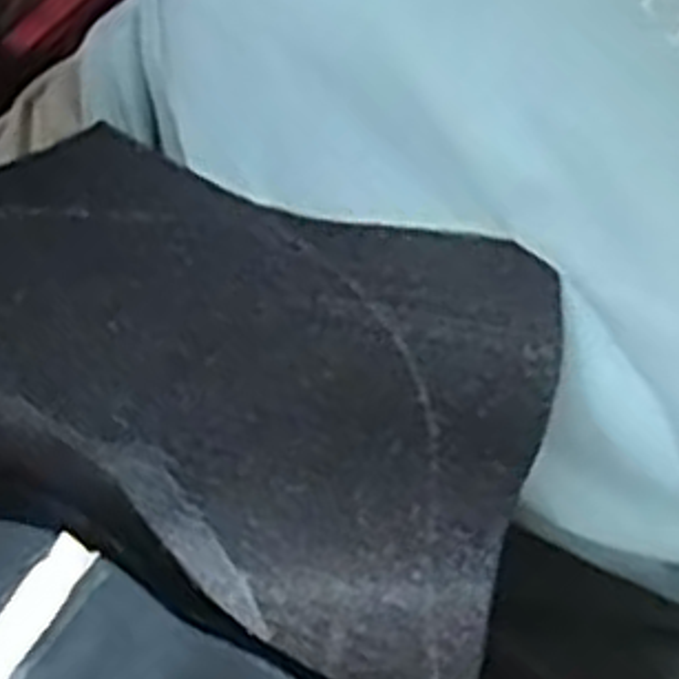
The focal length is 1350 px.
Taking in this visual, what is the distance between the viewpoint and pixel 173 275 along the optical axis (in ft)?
1.233

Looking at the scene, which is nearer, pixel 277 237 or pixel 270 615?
pixel 270 615

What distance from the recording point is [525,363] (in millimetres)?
338

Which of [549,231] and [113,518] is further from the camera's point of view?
[113,518]

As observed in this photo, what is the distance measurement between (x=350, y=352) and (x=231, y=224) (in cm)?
5.9

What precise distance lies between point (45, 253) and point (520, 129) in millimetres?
138

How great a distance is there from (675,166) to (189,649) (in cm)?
14.9

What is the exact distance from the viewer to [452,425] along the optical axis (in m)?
0.330

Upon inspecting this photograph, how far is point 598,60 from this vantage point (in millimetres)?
270

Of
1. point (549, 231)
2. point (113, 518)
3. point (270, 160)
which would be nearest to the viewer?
point (549, 231)

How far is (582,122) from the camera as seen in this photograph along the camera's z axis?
27.8 centimetres

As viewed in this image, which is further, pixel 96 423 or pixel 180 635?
pixel 96 423

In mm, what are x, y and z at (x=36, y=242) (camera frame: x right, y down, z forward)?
(-82, -26, 361)

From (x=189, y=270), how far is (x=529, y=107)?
0.126 meters

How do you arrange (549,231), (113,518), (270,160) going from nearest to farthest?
(549,231) < (113,518) < (270,160)

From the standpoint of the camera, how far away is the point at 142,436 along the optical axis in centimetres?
34.2

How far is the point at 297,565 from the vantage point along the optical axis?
31.1 centimetres

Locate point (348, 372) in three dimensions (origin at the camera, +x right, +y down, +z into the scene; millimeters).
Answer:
(2, 9, 353)

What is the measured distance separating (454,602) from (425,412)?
5.4 centimetres

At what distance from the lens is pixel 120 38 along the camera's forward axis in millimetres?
526

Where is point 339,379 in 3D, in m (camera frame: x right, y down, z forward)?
(0.000, 0.010, 0.352)

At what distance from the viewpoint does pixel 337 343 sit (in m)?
0.361
